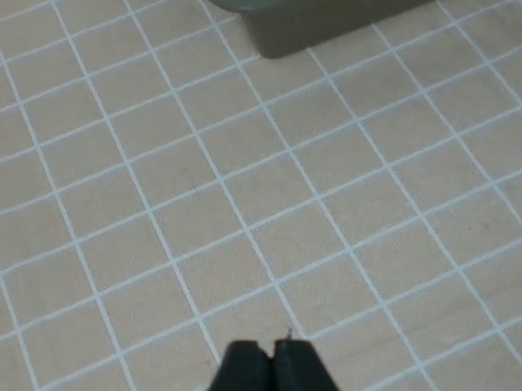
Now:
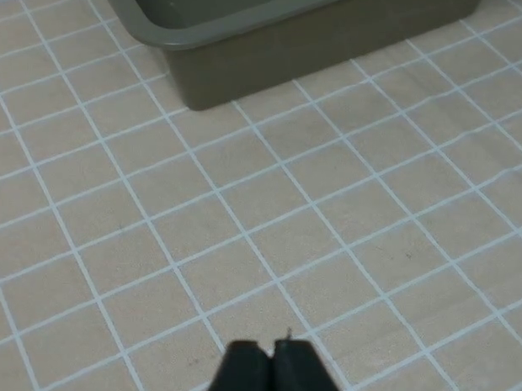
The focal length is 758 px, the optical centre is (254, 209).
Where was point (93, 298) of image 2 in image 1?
[168, 261]
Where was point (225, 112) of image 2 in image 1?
[299, 60]
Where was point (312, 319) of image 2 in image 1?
[384, 290]
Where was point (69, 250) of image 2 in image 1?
[144, 209]
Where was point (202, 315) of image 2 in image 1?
[274, 282]
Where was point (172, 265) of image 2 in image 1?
[244, 229]
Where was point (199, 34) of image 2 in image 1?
out of view
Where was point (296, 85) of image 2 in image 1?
[375, 29]
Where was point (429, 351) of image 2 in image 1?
[502, 328]
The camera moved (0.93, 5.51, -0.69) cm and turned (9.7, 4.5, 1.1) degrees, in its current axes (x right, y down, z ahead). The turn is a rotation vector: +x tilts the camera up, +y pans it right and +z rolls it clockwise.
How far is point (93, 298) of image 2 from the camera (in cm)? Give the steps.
Match in image 1: (168, 261)
Lens distortion: small
With the camera's turn undone = (168, 261) rotated by (-9.7, -4.5, -1.1) degrees = (106, 397)
Parallax in y = 397 - 298 = 99 px
Pixels from centre = 397 - 209 = 188 px
Depth = (focal length · move down - pixels from centre · move ahead) / parallax = (758 · 5.51 - 188 · (-0.69)) / 99 = (4176.58 - (-129.72)) / 99 = 4306.3 / 99 = 43.5 cm
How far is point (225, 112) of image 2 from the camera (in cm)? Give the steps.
Match in image 1: (299, 60)
Lens distortion: small
With the camera's turn undone = (299, 60) rotated by (-9.7, -4.5, -1.1) degrees = (237, 190)
Parallax in y = 190 - 112 = 78 px
Pixels from centre = 190 - 209 = -19 px
Depth = (focal length · move down - pixels from centre · move ahead) / parallax = (758 · 5.51 - (-19) · (-0.69)) / 78 = (4176.58 - 13.11) / 78 = 4163.47 / 78 = 53.4 cm
